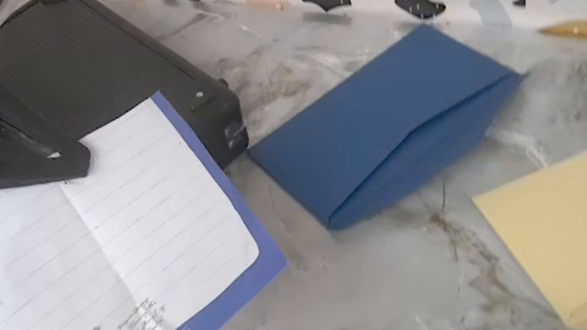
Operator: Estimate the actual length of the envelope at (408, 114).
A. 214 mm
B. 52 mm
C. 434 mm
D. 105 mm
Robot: A.
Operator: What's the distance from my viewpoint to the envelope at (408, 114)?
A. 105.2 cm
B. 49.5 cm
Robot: B.
